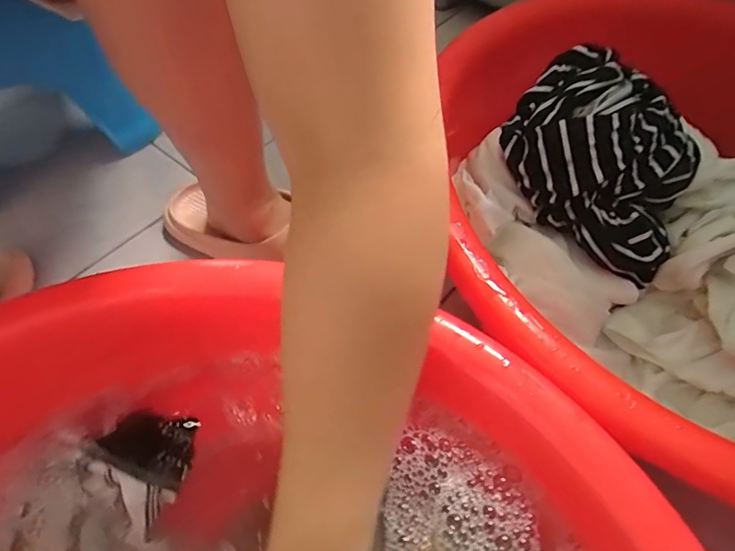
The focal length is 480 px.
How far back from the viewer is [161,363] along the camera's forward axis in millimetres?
328

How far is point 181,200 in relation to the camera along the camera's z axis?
0.505 meters

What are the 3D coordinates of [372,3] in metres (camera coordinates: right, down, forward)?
(0.002, -0.092, 0.163)

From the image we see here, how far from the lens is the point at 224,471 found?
32.1 centimetres

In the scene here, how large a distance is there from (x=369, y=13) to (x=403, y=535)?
9.74 inches

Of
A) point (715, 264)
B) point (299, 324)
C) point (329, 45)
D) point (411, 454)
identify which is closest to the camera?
point (329, 45)

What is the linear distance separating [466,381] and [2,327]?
0.284 meters

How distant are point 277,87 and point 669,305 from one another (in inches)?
16.03

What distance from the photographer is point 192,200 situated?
0.506 m

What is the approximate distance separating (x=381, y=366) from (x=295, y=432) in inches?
2.33

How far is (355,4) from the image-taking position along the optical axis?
0.533 feet

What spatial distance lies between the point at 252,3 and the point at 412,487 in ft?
0.820

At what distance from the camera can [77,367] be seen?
31.7cm

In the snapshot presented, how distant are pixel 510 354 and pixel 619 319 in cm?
20.3

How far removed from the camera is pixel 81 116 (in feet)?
2.201

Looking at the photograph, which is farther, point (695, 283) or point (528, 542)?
point (695, 283)

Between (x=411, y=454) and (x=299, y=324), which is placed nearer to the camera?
(x=299, y=324)

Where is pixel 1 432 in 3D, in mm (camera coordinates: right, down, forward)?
(-226, 97, 297)

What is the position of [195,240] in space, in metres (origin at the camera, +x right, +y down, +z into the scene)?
(-0.181, -0.037, 0.508)

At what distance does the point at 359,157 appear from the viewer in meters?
0.182

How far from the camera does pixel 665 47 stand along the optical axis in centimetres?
52.1

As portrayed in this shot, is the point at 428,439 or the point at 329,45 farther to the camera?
the point at 428,439

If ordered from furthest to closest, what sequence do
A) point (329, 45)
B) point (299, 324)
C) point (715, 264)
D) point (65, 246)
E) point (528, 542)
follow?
point (65, 246), point (715, 264), point (528, 542), point (299, 324), point (329, 45)
